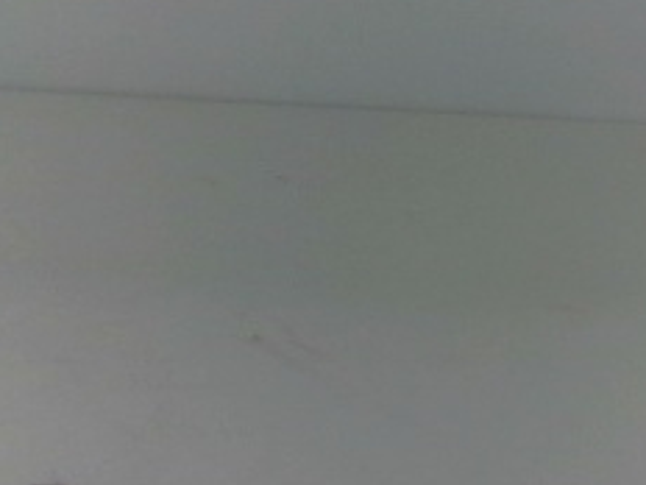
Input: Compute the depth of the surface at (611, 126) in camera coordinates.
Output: 64.2 cm
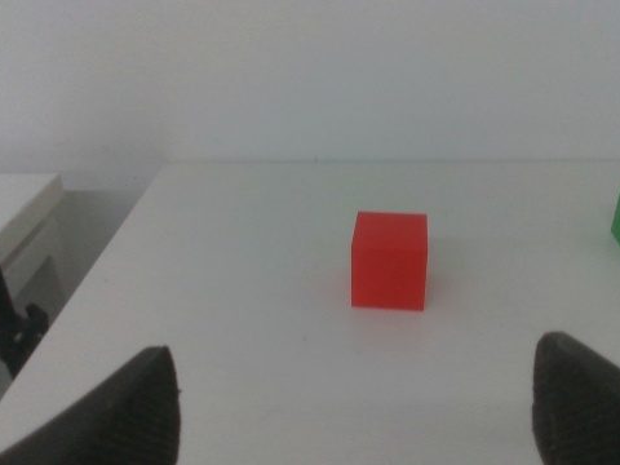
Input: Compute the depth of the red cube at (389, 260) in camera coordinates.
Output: 39.9 cm
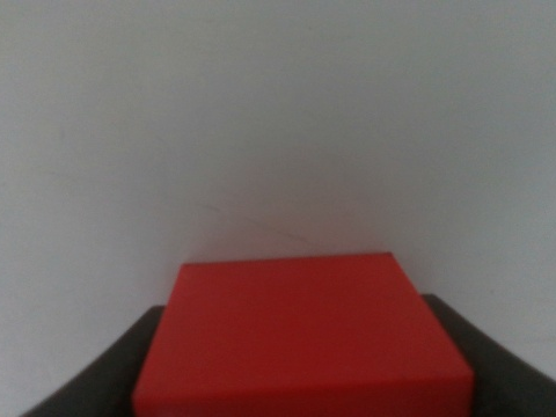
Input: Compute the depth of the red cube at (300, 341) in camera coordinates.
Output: 9.5 cm
